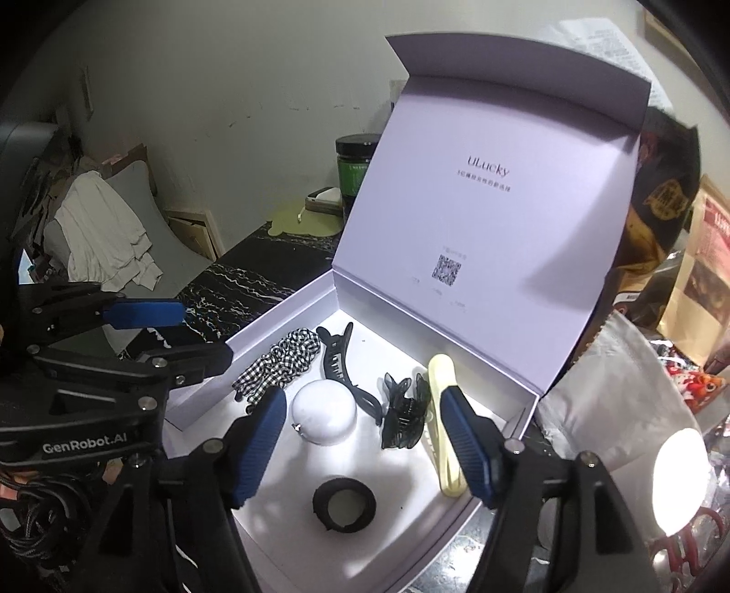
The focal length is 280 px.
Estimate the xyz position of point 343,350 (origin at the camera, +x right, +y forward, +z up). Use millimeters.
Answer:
(-17, 255, -31)

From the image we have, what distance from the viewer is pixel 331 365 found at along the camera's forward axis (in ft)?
0.808

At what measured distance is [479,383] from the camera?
8.34 inches

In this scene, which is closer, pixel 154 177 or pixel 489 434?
pixel 489 434

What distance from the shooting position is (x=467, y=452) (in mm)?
81

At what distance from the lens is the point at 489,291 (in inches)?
7.37

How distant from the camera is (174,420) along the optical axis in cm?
20.2

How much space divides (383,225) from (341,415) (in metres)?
0.161

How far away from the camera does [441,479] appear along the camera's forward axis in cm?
18.1

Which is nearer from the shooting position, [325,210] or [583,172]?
[583,172]

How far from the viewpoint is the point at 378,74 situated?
1.034 feet

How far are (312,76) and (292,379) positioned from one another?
495 mm

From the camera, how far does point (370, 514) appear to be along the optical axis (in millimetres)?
152

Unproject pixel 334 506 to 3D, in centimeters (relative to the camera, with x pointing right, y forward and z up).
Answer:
(-2.2, 17.6, -14.4)

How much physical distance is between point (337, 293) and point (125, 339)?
0.785 metres

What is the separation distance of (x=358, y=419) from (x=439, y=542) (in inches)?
4.90

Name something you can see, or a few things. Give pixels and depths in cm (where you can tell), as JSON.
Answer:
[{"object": "QR code", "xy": [446, 269], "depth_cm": 20.6}, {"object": "black ring", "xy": [345, 504]}]

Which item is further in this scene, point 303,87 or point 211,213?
point 211,213
